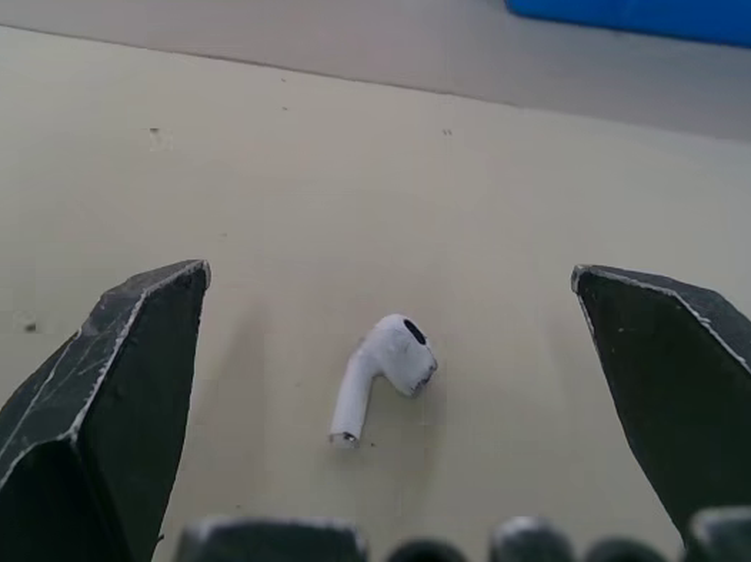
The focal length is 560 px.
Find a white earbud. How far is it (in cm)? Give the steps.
Position in the image: (394, 351)
Endpoints: (329, 436), (421, 332)
Apparent span = √((421 - 329)² + (436 - 332)²) = 139 px
Real span ≈ 3.1 cm
Depth = focal length · real span / apparent span = 560 · 3.1 / 139 = 12.5 cm
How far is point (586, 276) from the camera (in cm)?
9.7
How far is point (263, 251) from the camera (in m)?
0.141
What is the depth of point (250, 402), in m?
0.113
